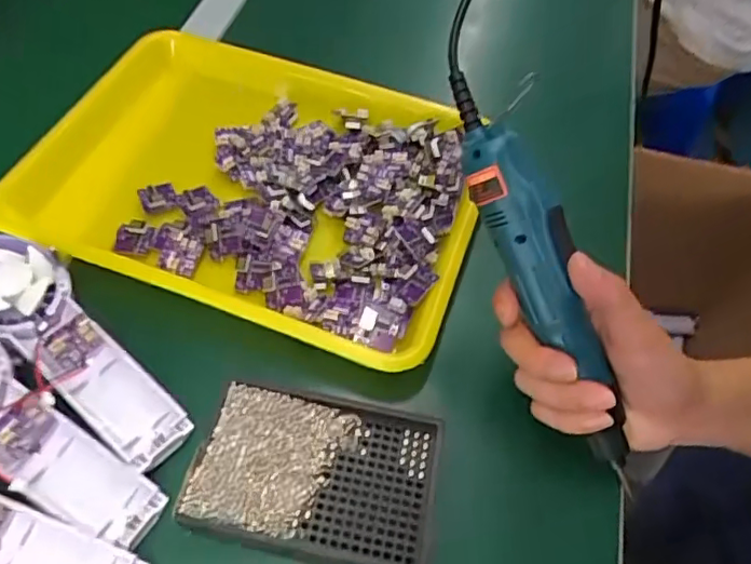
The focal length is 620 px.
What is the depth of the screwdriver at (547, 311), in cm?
34.6
